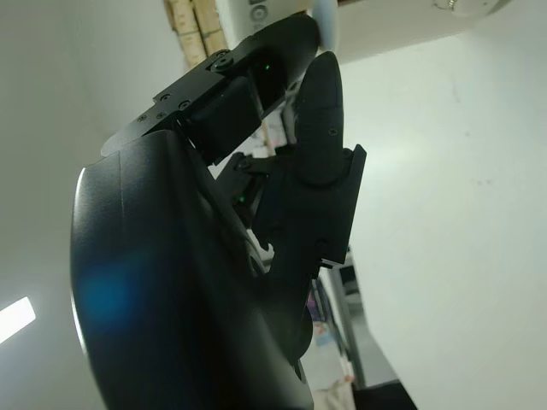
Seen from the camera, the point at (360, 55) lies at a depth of 0.157 m.
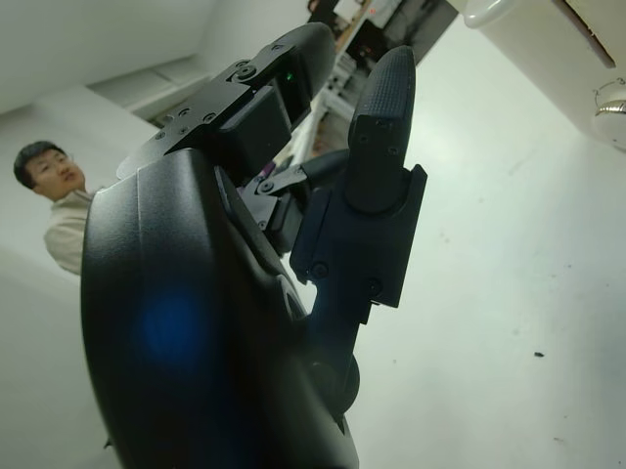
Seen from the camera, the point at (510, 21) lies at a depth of 0.126 m.
